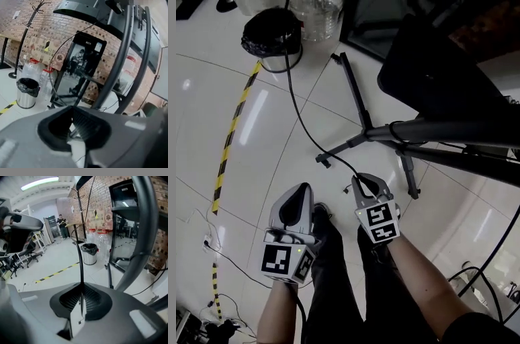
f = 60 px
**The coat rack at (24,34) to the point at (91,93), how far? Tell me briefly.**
159.8 cm or so.

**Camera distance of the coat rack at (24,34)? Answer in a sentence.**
It's 48.9 cm away.

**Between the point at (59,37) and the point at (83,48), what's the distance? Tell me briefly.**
Roughly 63.2 cm.

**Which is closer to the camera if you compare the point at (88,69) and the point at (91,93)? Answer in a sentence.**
The point at (88,69) is closest.

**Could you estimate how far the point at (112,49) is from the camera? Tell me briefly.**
Looks like 97.3 cm.

